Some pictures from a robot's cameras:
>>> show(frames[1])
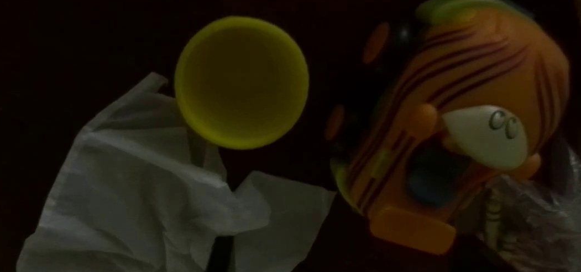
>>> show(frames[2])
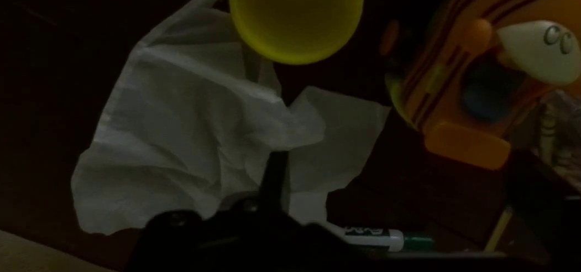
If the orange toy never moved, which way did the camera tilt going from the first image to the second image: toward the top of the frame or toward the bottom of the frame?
Toward the bottom of the frame
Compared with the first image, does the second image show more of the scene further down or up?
Down
